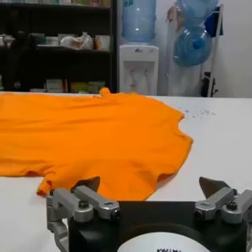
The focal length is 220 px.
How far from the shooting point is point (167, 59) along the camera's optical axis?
6.427 ft

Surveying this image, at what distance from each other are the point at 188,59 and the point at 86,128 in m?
1.348

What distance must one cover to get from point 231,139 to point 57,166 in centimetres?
33.3

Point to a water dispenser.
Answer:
(137, 69)

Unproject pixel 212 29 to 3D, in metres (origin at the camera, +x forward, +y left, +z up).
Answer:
(1.612, -0.640, 0.709)

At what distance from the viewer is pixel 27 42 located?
140.0cm

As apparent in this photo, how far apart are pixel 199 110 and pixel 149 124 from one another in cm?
18.8

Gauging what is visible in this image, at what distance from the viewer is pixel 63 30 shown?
1963mm

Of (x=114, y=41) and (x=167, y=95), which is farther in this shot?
(x=167, y=95)

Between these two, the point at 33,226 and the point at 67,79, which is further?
the point at 67,79

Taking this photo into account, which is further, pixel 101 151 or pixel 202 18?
pixel 202 18

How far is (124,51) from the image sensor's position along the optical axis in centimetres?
165.5

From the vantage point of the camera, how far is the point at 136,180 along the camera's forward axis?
308 millimetres

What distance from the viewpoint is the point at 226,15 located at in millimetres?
1870

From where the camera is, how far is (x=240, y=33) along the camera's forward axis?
6.291 ft

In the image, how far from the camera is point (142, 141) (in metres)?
0.424

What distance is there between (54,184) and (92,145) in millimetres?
131

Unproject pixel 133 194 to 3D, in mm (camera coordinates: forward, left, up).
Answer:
(285, -10, -88)
